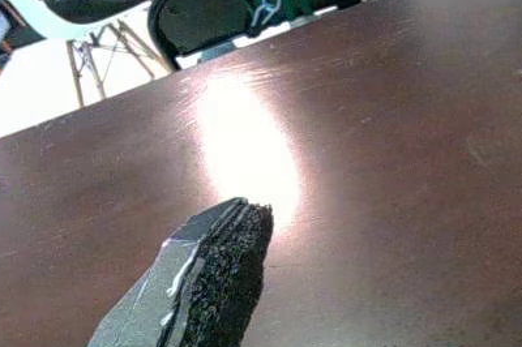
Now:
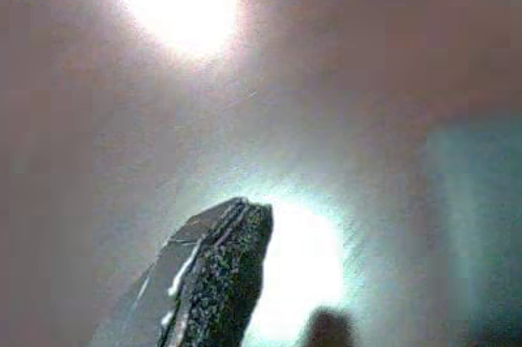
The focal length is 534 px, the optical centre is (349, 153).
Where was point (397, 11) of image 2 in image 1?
[510, 189]
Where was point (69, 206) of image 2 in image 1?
[332, 290]
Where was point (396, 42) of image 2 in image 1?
[511, 206]
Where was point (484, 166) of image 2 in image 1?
out of view
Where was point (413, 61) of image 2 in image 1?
out of view
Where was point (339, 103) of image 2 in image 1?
[483, 238]
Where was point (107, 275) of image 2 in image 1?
[362, 324]
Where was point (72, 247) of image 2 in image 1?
[338, 310]
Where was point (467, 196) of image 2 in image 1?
out of view
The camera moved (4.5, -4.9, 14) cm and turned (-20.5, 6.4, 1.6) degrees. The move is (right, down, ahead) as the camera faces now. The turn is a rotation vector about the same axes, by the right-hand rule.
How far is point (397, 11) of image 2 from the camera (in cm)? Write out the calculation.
Match in image 1: (510, 189)
Lens distortion: small
With the camera's turn undone = (510, 189) rotated by (20.5, -6.4, -1.6) degrees = (450, -9)
Parallax in x = 450 - 397 = 53 px
Pixels from centre = 450 - 349 = 101 px
Depth = (focal length × move right - pixels from centre × move ahead) / parallax = (534 × 4.5 - 101 × 14) / 53 = (2403 - 1414) / 53 = 989 / 53 = 18.7 cm
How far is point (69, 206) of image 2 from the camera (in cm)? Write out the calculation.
Match in image 1: (332, 290)
Lens distortion: small
With the camera's turn undone = (332, 290) rotated by (20.5, -6.4, -1.6) degrees = (274, 97)
Parallax in x = 274 - 69 = 205 px
Pixels from centre = 274 - 349 = -75 px
Depth = (focal length × move right - pixels from centre × move ahead) / parallax = (534 × 4.5 - (-75) × 14) / 205 = (2403 - (-1050)) / 205 = 3453 / 205 = 16.8 cm
